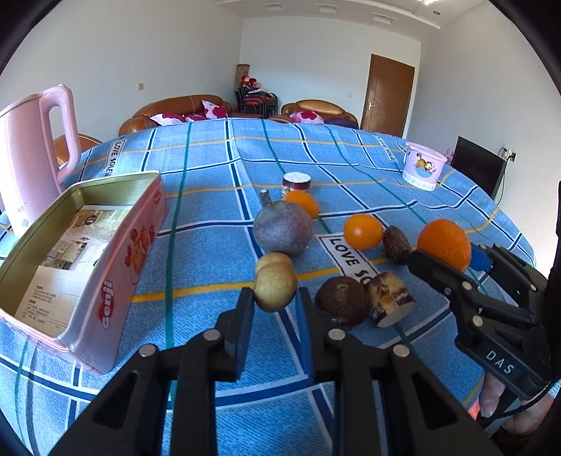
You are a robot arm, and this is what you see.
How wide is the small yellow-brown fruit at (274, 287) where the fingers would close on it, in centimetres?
Approx. 2.5 cm.
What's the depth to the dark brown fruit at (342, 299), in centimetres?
Approx. 12.4 cm.
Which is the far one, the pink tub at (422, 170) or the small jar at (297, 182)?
The pink tub.
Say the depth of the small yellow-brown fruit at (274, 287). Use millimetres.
Approx. 113 mm.
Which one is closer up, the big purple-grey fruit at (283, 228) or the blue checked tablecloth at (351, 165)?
The big purple-grey fruit.
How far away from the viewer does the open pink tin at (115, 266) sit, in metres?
Approx. 0.115 m.
